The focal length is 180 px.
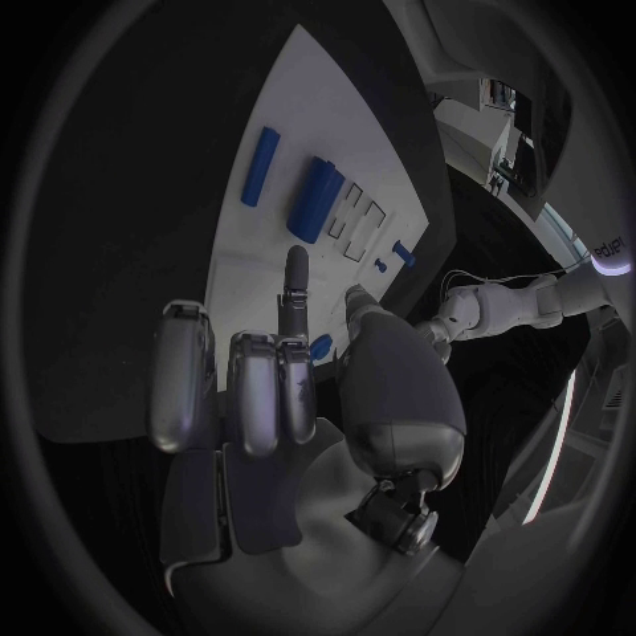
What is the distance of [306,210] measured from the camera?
0.476 ft

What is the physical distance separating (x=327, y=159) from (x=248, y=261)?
11.4 centimetres

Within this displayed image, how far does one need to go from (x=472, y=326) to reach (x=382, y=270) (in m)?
0.32

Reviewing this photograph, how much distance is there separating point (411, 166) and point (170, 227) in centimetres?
31.1

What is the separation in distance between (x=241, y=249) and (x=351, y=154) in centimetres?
13.9

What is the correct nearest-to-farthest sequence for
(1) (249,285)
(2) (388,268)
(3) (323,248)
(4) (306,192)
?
(4) (306,192) < (1) (249,285) < (3) (323,248) < (2) (388,268)

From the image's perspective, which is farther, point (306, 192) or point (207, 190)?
point (306, 192)

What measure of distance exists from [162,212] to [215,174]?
50 millimetres

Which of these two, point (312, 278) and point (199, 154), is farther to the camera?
point (312, 278)

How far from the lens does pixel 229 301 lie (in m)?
0.17

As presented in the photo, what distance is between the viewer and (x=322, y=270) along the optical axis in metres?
0.24

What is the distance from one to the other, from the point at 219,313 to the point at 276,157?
135 millimetres

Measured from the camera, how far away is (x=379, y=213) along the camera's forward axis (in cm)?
20.9

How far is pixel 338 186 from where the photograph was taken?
5.55 inches

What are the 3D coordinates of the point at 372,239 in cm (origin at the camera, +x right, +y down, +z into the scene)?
(9.5, -9.9, 26.4)

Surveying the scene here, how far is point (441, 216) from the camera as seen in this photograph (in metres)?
0.36

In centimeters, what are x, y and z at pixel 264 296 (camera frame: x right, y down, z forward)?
(-5.6, -1.9, 19.8)

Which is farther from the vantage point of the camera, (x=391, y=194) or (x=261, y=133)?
(x=391, y=194)

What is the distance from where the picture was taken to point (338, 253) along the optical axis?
0.792 ft

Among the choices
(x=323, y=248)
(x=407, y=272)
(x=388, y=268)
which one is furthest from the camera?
(x=407, y=272)

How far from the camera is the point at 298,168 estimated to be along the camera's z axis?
0.14 metres

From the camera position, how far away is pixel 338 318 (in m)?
0.36

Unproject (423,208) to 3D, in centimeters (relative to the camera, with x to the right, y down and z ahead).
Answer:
(22.2, -17.5, 29.6)
